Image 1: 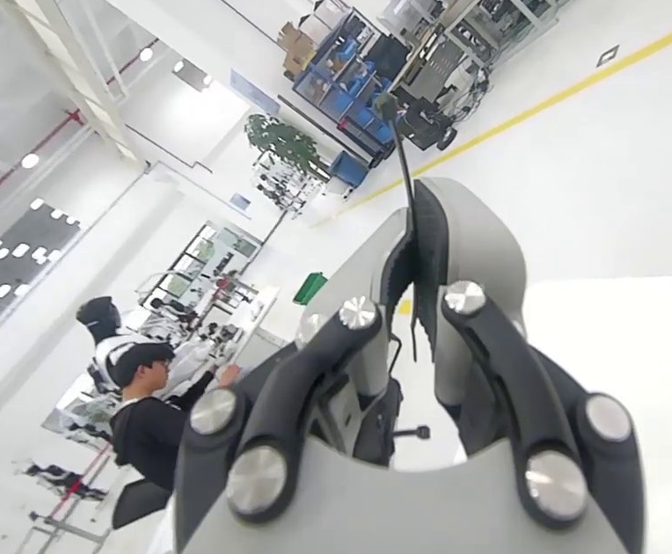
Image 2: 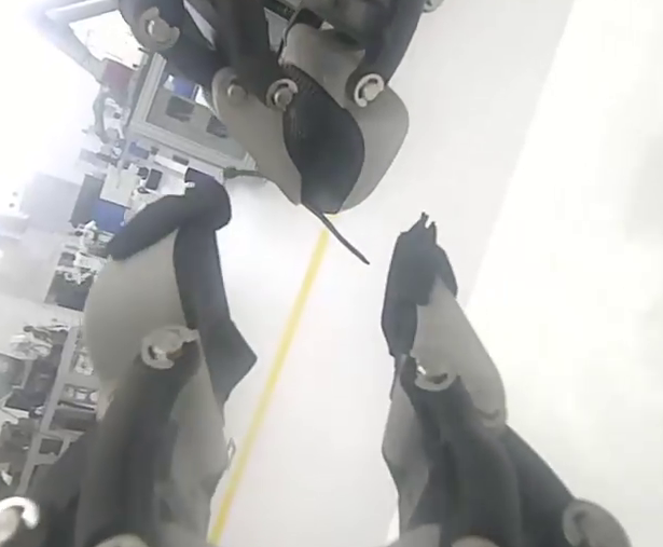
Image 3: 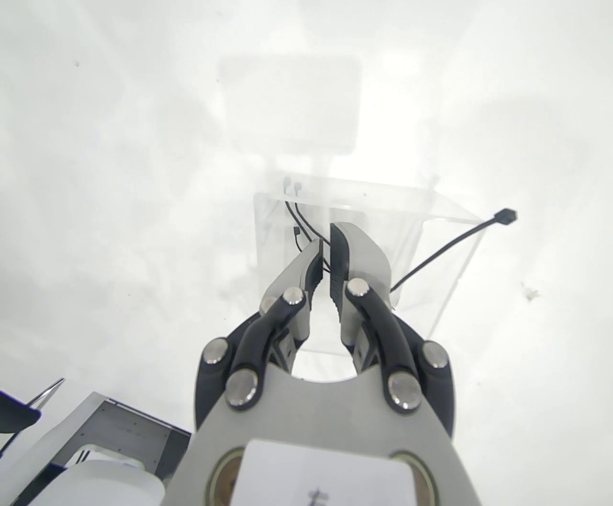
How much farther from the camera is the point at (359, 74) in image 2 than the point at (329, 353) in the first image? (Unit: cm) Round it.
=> 4 centimetres.
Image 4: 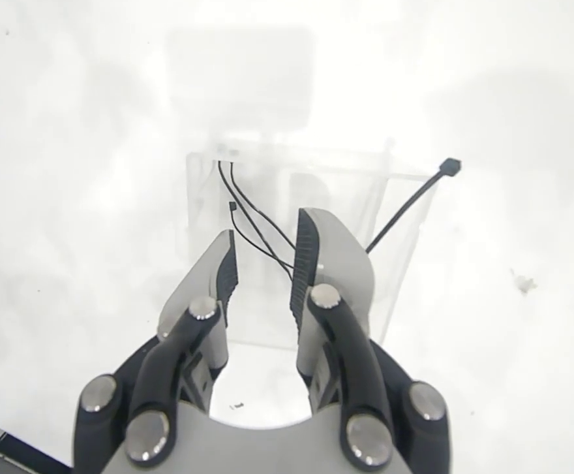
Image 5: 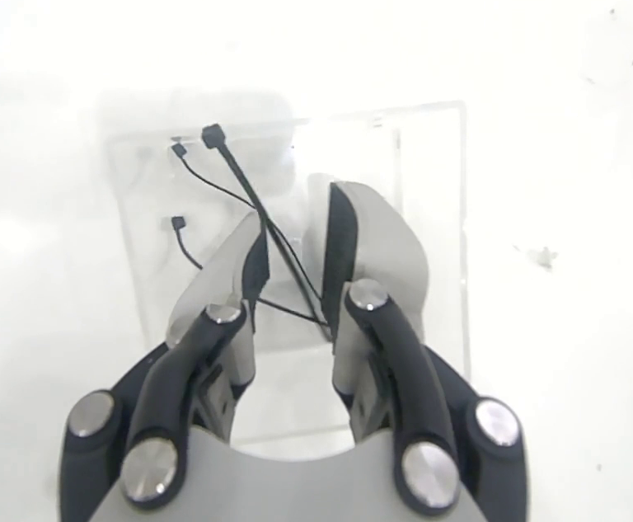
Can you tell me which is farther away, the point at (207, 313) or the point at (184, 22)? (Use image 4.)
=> The point at (184, 22).
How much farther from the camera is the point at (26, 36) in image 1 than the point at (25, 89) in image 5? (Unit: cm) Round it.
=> 573 centimetres.
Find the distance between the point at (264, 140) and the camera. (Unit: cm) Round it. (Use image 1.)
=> 569 centimetres.
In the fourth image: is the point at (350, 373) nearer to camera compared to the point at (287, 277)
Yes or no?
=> Yes.
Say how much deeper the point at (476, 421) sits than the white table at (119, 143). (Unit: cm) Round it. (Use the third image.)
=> 10 centimetres.
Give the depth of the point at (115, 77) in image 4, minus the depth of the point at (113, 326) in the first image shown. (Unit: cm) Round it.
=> -252 centimetres.
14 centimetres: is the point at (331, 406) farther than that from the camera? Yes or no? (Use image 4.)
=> No.
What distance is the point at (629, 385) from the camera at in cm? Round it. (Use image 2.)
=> 27 centimetres.
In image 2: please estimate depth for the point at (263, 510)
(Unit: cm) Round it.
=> 199 centimetres.
